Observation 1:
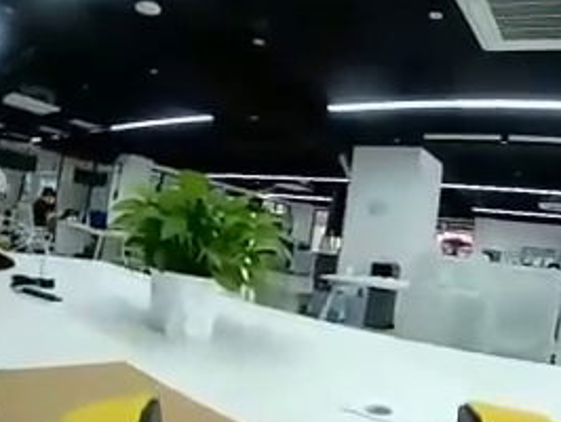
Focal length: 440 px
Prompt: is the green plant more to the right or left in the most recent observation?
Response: Left

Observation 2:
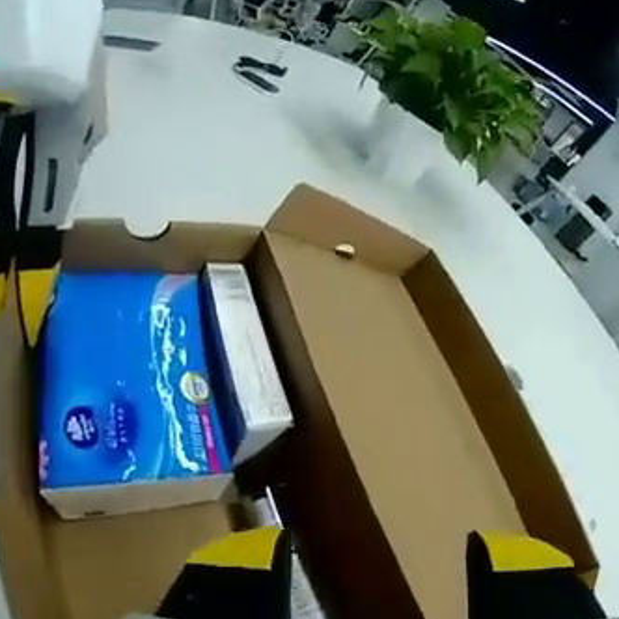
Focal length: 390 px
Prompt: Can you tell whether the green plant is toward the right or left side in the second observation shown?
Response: Right

